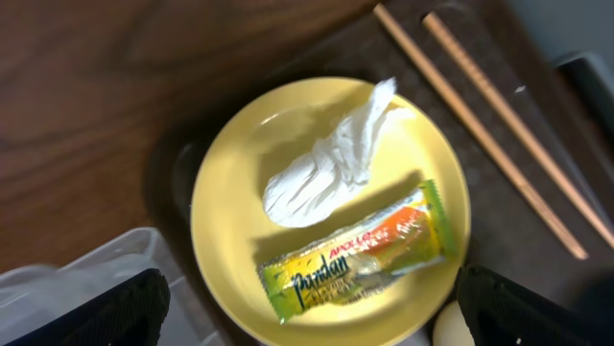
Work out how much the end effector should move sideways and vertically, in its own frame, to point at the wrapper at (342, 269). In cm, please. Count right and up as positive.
[2.3, -8.3]
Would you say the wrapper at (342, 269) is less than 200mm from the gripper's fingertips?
yes
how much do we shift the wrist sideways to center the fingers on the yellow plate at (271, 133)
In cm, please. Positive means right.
-2.6
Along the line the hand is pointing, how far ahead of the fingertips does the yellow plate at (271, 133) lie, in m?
0.139
